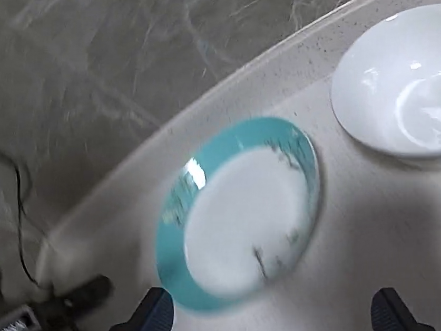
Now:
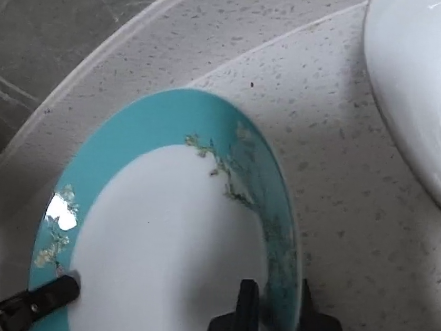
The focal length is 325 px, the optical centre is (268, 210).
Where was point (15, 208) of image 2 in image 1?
[126, 204]
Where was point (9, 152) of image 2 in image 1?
[133, 159]
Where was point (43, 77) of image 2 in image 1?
[169, 110]
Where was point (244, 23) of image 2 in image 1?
[288, 81]
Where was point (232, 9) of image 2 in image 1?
[281, 73]
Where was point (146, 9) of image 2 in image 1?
[234, 73]
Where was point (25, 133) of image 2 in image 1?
[149, 145]
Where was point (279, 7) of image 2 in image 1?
[306, 71]
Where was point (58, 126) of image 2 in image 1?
[175, 142]
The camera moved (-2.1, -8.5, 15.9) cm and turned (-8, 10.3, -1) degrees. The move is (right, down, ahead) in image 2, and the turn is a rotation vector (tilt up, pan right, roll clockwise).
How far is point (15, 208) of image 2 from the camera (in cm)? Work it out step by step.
Same point in image 1: (126, 204)
Lens distortion: too large to triangulate
Depth by eye ~ 32.3 cm
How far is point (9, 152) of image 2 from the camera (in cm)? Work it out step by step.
Same point in image 1: (133, 159)
Lens distortion: too large to triangulate
Depth by eye ~ 24.8 cm
